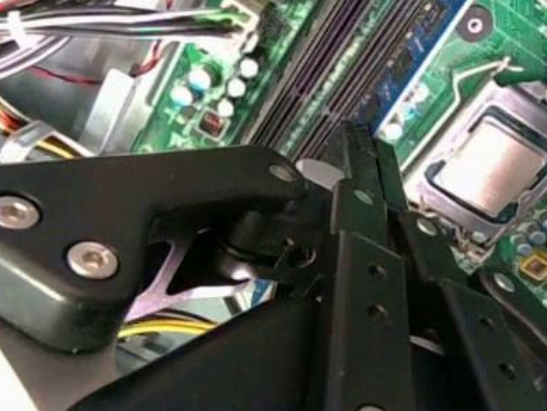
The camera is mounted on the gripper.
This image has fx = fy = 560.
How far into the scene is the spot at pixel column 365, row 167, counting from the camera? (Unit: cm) Looks like 14.7 cm.
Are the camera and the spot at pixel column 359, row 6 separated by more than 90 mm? yep
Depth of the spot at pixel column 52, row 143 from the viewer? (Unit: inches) Somewhere near 8.2 in.
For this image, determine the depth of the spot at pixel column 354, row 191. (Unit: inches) Approximately 4.9 in.
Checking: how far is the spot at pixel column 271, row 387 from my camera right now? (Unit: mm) Approximately 73 mm.
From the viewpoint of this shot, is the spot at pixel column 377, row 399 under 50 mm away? nope
